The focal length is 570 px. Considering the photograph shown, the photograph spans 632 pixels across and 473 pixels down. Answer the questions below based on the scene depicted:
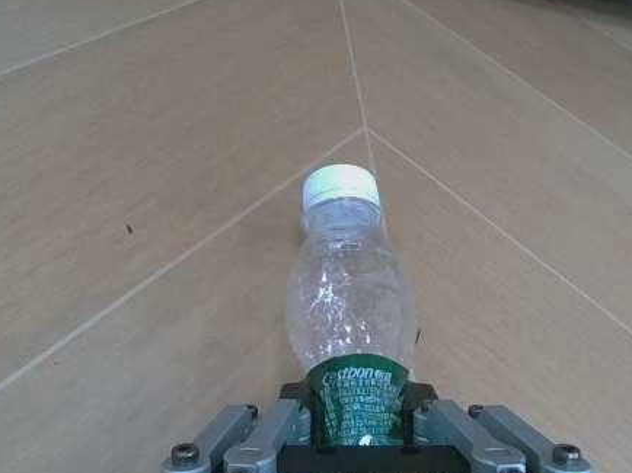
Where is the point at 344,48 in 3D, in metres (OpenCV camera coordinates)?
(0.019, -0.121, 0.374)

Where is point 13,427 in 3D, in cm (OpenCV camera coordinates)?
(-10.8, 6.8, 20.1)

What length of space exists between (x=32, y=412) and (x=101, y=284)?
58mm

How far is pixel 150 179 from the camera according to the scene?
0.279 metres

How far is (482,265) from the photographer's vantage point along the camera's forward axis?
285 mm

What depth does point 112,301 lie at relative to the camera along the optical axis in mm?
236

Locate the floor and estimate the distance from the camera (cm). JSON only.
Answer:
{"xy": [88, 131], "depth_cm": 29.0}

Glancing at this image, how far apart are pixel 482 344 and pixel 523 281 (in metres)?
0.046

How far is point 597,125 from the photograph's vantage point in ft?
1.242

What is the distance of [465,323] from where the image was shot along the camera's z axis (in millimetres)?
262

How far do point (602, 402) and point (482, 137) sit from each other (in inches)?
6.66

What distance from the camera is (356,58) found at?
0.370 metres

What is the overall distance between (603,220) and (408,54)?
164 millimetres

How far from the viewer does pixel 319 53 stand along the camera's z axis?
0.366 m

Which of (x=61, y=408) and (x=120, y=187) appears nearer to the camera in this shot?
(x=61, y=408)

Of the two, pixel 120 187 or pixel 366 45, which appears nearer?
pixel 120 187

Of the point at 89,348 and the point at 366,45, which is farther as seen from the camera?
the point at 366,45

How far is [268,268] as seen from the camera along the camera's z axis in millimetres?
264

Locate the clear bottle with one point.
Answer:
(348, 297)
